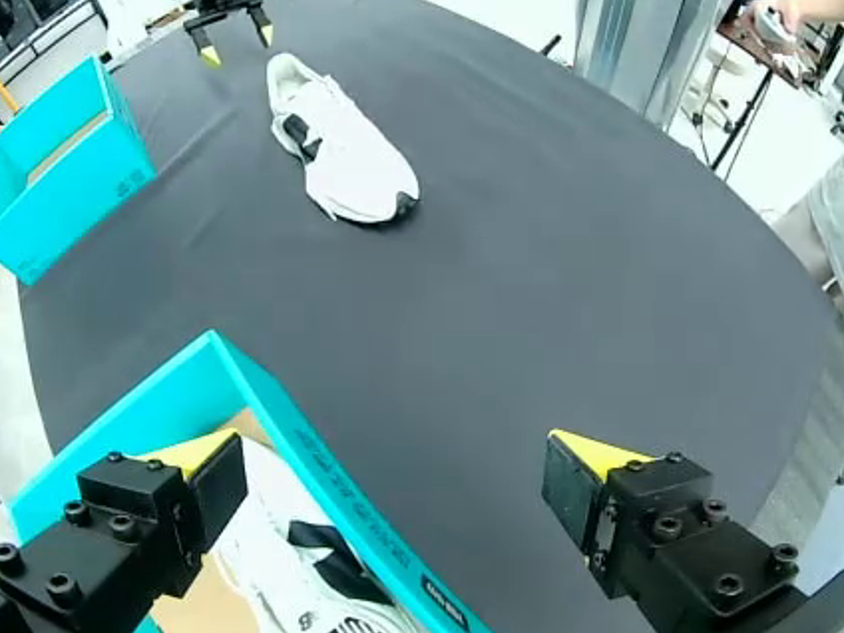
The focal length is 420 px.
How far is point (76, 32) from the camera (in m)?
1.98
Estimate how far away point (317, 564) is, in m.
0.25
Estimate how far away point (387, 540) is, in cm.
27.1
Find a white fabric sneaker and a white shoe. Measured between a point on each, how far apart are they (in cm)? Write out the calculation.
White fabric sneaker: at (323, 612), depth ≈ 22.2 cm
White shoe: at (357, 180), depth ≈ 45.5 cm
Offset in the image plane ≈ 34.2 cm
Depth offset = 45.5 − 22.2 = 23.3 cm
Straight-line distance = √(offset in the image plane² + depth offset²) = √(34.2² + 23.3²) = 41.4 cm
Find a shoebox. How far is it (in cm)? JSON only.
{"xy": [70, 160], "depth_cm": 44.3}
